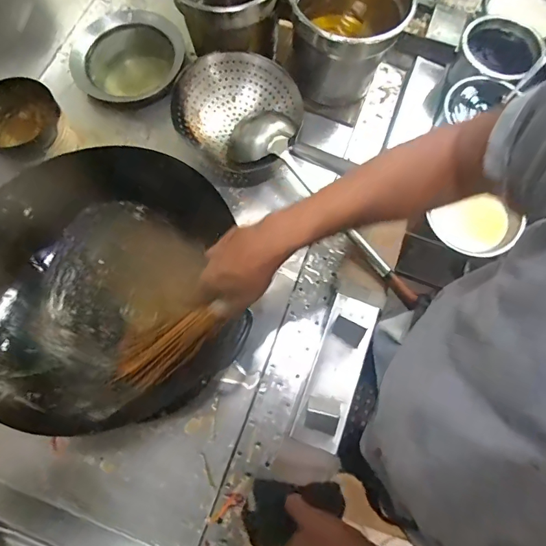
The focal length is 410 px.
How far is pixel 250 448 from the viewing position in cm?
71.8

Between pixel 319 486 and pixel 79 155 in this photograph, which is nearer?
pixel 319 486

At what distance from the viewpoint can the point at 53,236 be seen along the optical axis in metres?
0.699

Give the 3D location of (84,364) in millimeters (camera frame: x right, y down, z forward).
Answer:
(-291, 140, 641)

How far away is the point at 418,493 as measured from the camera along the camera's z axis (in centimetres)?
38.3

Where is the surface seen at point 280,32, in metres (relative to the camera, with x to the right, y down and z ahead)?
(0.016, -0.531, 0.861)

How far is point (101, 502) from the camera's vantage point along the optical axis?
72.0 centimetres

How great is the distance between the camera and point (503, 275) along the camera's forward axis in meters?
0.288

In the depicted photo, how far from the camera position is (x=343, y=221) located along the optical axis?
431 mm

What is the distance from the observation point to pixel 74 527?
0.669 metres

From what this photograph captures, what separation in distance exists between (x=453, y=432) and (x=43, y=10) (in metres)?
1.093

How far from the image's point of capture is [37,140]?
2.591 ft

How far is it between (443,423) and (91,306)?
0.572 metres

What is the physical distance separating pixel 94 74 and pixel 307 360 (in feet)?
2.518

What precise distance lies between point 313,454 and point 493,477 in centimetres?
42.9

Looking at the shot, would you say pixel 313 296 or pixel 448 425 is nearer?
pixel 448 425

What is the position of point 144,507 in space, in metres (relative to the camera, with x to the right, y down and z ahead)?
(-0.217, 0.393, 0.715)

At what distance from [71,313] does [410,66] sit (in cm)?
88.3

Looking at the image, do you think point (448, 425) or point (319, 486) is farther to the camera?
point (319, 486)

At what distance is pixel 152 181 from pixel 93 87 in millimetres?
357

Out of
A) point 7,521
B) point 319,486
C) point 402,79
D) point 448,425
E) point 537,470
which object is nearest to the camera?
point 537,470

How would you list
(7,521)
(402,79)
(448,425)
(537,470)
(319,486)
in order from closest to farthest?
(537,470)
(448,425)
(319,486)
(7,521)
(402,79)

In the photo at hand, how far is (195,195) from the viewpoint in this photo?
665 mm
